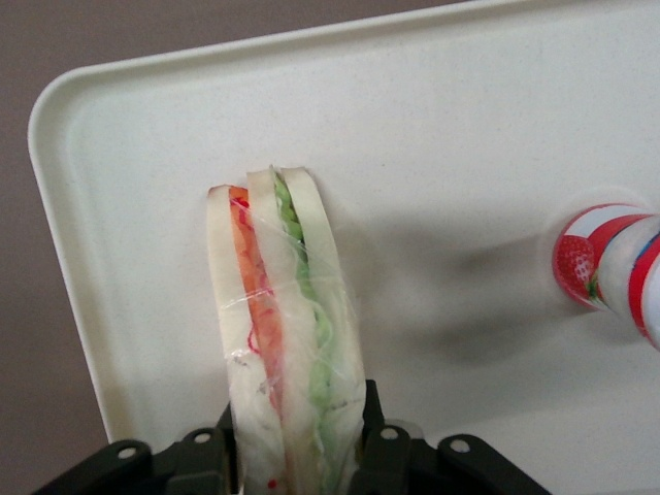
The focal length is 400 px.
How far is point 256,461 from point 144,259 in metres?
0.121

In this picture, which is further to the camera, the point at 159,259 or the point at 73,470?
the point at 159,259

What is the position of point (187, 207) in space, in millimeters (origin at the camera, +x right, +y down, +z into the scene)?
(-70, -22, 191)

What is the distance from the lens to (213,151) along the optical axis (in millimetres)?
186

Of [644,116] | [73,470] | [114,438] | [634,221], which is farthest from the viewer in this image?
[114,438]

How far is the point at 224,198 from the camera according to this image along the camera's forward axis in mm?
153

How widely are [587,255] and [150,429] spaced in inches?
8.99

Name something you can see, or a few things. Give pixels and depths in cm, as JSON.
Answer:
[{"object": "sandwich", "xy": [284, 309], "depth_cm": 12.7}, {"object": "tray", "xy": [413, 124], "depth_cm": 18.2}]

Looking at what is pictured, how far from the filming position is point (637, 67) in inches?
6.90

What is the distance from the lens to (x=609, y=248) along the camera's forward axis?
15.5cm

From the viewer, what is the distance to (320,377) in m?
0.121

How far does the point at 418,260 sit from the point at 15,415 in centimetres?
23.2

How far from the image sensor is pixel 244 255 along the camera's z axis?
0.447 ft

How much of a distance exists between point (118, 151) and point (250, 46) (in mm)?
78

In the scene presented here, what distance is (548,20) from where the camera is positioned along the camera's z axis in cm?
17.3

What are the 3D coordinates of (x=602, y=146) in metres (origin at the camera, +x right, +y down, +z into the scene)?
(0.123, -0.049, 0.181)

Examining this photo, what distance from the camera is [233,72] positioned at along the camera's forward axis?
0.591 ft

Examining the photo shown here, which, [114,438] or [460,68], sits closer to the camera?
[460,68]
